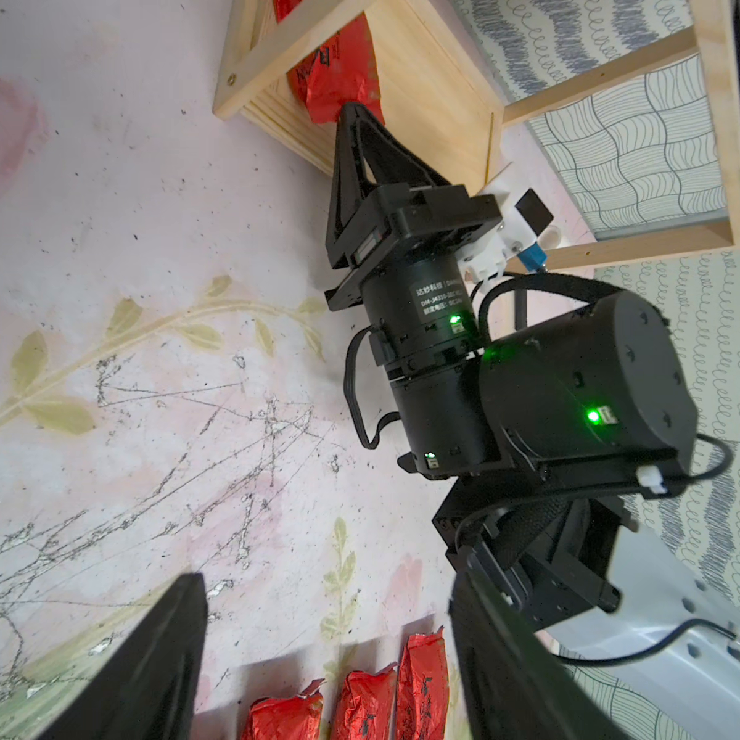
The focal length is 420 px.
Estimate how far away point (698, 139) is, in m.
0.560
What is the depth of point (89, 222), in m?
0.201
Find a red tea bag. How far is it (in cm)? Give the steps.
Location: (332, 78)
Endpoints: (288, 80), (375, 67)
Span in pixels = √((375 − 288)² + (80 − 67)²) = 88 px
True span ≈ 5.6 cm
Depth = focal length × true span / span in pixels = 420 × 5.6 / 88 = 26.7 cm
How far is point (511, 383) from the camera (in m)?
0.170
